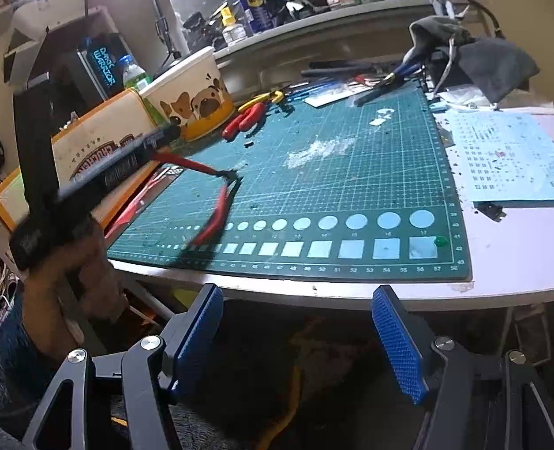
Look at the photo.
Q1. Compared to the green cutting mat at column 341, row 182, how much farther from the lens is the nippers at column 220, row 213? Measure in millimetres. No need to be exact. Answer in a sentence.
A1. Compared with the green cutting mat at column 341, row 182, the nippers at column 220, row 213 are farther from the lens by 38mm.

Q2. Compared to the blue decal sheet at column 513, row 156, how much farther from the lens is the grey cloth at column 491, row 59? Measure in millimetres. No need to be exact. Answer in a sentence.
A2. Compared with the blue decal sheet at column 513, row 156, the grey cloth at column 491, row 59 is farther from the lens by 49mm.

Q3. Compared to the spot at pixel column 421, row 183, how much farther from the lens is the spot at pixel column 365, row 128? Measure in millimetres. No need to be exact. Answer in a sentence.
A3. Compared with the spot at pixel column 421, row 183, the spot at pixel column 365, row 128 is farther from the lens by 99mm.

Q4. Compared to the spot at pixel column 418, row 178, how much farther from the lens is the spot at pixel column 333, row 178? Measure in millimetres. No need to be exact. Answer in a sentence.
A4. Compared with the spot at pixel column 418, row 178, the spot at pixel column 333, row 178 is farther from the lens by 42mm.

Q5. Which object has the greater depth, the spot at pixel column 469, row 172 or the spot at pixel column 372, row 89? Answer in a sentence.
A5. Of the spot at pixel column 469, row 172 and the spot at pixel column 372, row 89, the one farther from the camera is the spot at pixel column 372, row 89.

